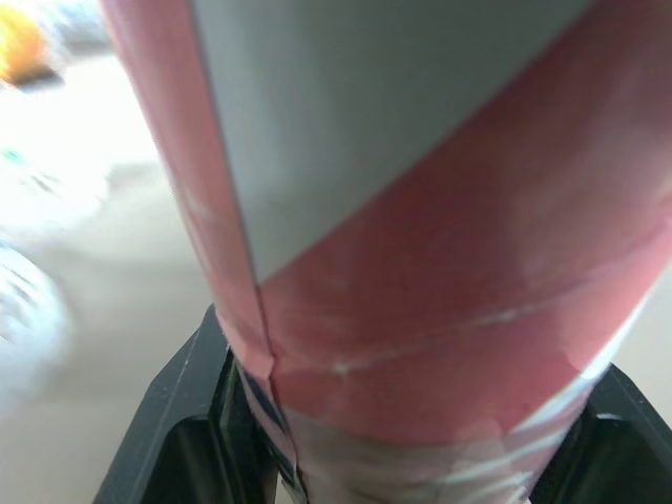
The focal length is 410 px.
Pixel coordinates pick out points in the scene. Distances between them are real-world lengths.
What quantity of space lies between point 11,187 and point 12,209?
26 millimetres

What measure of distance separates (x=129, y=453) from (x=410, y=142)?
0.054 meters

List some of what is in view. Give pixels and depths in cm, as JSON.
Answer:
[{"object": "tube", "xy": [400, 230], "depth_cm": 4.3}]

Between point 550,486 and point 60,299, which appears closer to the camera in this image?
point 550,486

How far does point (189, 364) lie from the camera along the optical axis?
65 mm

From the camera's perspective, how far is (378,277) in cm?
4.6

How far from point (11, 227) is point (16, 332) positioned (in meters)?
0.089

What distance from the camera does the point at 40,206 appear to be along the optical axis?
8.72 inches

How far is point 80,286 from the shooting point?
0.542ft

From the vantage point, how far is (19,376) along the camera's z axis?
13.3 centimetres

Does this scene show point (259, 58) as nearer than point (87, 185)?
Yes

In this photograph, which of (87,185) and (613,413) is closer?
(613,413)

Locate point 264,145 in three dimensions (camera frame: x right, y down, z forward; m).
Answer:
(-0.008, -0.011, 0.042)

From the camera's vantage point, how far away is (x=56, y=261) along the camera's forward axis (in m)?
0.179

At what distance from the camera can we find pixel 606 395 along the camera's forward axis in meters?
0.062

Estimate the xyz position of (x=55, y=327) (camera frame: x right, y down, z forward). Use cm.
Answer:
(-10.4, 2.7, 14.9)

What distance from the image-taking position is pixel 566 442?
0.203ft

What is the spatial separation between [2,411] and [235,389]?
10.8 centimetres
